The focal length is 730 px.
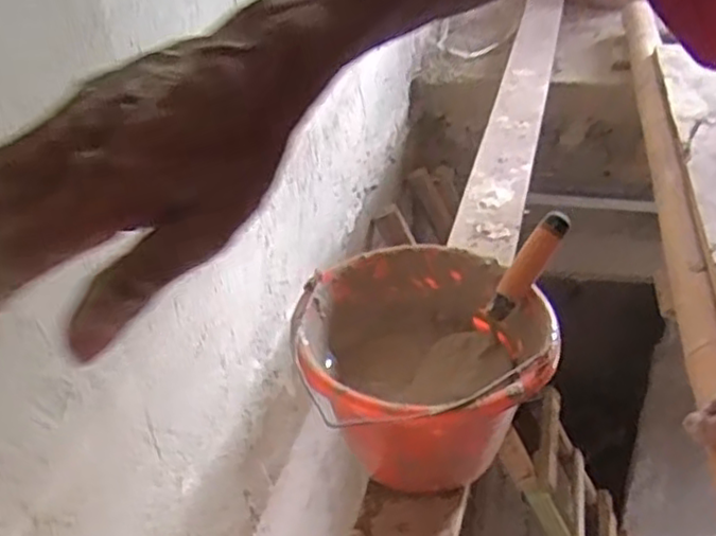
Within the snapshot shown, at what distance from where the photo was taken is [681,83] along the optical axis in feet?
4.574

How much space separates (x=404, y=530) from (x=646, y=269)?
2357 mm

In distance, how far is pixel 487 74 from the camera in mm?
1864

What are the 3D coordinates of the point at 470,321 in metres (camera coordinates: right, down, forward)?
(0.125, 0.060, 0.817)

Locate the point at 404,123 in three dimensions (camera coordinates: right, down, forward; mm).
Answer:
(111, -345, 1744)

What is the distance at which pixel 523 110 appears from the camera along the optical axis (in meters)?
1.485

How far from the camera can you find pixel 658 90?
4.574ft

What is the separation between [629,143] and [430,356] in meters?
1.403

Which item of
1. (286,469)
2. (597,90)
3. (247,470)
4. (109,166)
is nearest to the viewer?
(109,166)

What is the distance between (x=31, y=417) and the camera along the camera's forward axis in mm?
605

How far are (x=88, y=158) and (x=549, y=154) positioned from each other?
1.719 meters

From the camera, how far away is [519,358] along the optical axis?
2.431ft

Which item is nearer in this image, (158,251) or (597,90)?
(158,251)

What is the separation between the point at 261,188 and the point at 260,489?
934 mm

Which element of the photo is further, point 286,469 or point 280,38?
point 286,469

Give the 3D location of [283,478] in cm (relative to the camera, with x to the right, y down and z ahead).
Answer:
(-12.7, 36.1, 124.8)

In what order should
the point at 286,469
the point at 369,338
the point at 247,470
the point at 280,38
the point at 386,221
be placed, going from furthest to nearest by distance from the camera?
the point at 386,221
the point at 286,469
the point at 247,470
the point at 369,338
the point at 280,38

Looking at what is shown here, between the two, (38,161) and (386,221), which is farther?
(386,221)

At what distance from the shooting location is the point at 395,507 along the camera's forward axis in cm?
70.7

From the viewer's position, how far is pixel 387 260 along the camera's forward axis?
0.778 metres

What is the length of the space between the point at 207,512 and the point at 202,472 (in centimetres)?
7.0

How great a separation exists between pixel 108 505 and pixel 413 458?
321 mm

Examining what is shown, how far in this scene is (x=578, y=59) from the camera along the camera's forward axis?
6.549 feet
